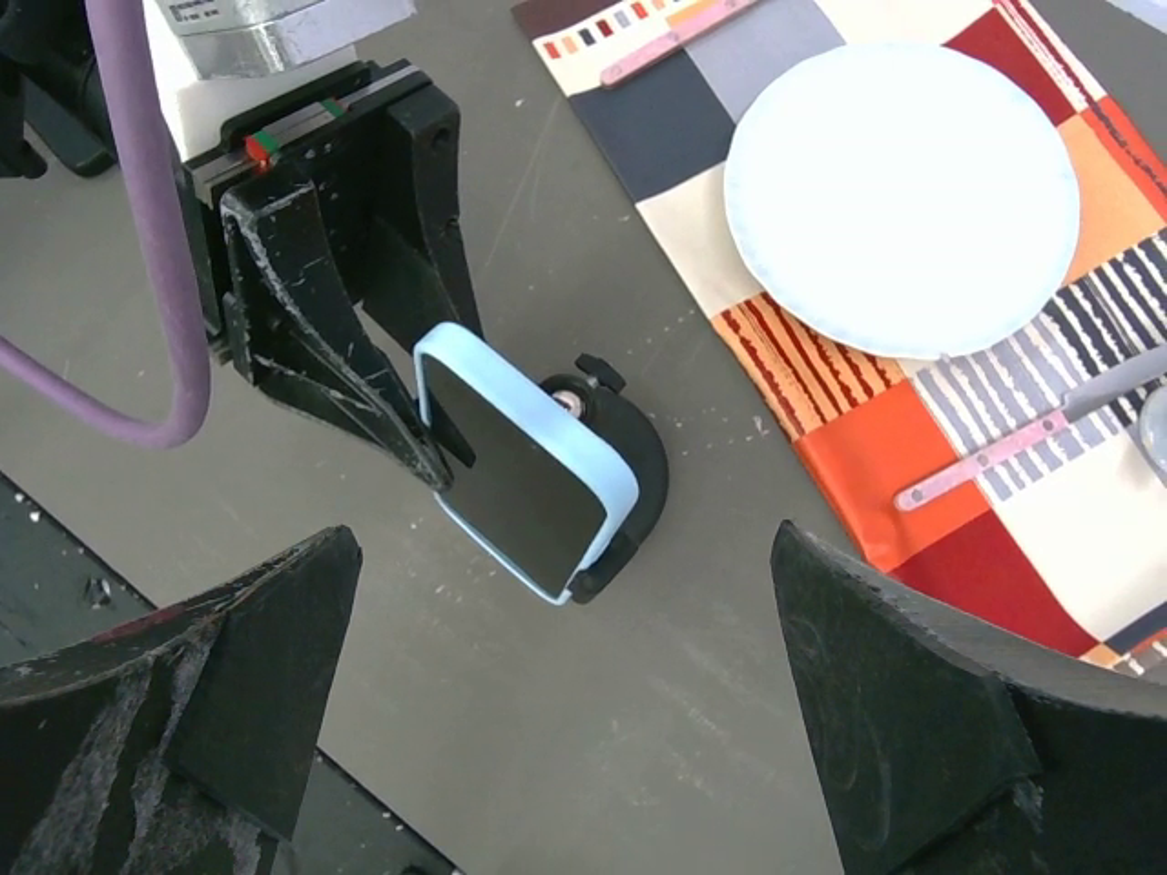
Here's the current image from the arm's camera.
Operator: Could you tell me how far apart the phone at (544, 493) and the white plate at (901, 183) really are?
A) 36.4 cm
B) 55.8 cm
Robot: A
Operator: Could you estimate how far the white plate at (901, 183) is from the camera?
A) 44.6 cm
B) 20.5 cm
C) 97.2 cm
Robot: A
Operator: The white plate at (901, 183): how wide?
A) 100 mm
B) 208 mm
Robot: B
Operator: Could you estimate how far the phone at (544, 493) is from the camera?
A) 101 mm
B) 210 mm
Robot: B
